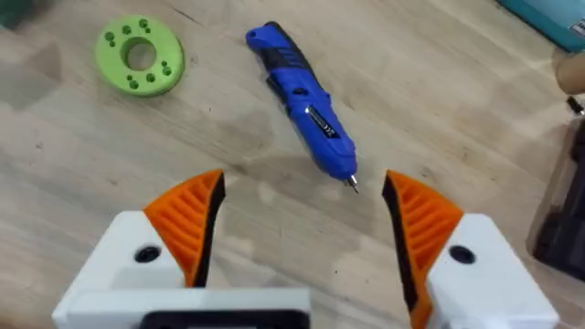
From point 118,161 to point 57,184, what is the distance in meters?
0.07

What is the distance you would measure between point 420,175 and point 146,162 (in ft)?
1.16

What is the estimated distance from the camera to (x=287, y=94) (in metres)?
0.39

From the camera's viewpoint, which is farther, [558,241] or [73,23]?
[558,241]

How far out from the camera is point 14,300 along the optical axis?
0.37 meters

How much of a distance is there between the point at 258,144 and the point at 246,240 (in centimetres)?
12.1

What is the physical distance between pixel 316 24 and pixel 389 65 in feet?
0.37

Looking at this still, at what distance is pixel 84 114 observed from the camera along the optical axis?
0.39 metres

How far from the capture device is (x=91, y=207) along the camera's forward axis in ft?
1.27

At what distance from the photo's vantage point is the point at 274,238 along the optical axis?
1.394ft

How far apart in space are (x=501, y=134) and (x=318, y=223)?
29.8cm

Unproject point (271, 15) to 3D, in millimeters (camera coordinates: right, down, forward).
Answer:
(-31, -184, 424)

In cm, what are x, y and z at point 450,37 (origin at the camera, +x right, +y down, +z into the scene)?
(21.6, -17.3, 47.0)

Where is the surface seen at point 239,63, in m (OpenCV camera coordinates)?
(-0.072, -0.120, 0.417)

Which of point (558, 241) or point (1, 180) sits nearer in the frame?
point (1, 180)

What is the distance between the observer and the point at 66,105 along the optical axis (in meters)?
0.38

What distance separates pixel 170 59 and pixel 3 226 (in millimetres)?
262

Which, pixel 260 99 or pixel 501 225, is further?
pixel 501 225

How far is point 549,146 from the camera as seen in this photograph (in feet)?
1.64

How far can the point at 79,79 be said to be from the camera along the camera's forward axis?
1.262 ft

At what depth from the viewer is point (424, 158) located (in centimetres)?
46.3
